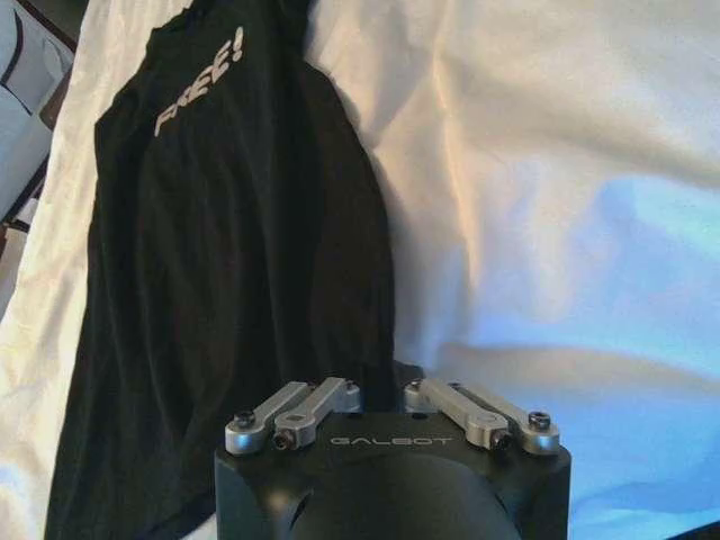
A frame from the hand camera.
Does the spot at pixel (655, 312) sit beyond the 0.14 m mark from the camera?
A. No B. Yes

B. Yes

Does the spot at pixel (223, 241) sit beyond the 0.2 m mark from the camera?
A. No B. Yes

B. Yes

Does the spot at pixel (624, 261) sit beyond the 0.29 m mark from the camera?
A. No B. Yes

A. No

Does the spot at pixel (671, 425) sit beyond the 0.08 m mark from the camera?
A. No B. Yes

B. Yes

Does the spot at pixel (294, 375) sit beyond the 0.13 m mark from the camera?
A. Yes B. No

A. Yes

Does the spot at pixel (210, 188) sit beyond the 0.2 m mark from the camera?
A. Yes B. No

A. Yes

